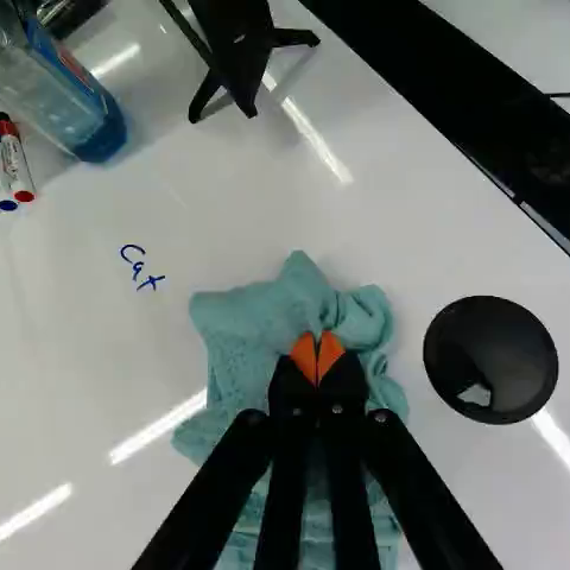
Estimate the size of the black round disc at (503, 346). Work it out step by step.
True size ≈ 8.9 cm
Edges: (447, 403), (534, 316)
Apparent size = √((534 − 447)² + (403 − 316)²) = 123 px
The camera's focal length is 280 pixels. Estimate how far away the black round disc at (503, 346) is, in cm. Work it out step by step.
Distance = focal length × true size / apparent size = 280 × 8.9 / 123 = 20.3 cm
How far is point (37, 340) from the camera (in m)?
0.255
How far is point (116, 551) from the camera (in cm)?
20.3
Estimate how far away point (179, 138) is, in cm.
28.6
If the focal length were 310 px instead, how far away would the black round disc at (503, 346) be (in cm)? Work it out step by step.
Distance = focal length × true size / apparent size = 310 × 8.9 / 123 = 22.4 cm
